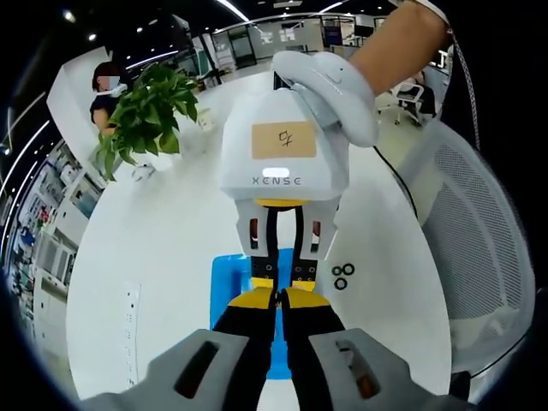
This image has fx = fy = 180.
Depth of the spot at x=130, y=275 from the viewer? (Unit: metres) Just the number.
0.298
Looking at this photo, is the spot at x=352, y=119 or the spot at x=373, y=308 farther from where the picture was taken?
spot at x=373, y=308
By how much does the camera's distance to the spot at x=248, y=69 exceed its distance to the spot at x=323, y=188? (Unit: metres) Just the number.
3.989
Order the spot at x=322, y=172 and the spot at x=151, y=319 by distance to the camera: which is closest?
spot at x=322, y=172
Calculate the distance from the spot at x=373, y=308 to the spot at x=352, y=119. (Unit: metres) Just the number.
0.246
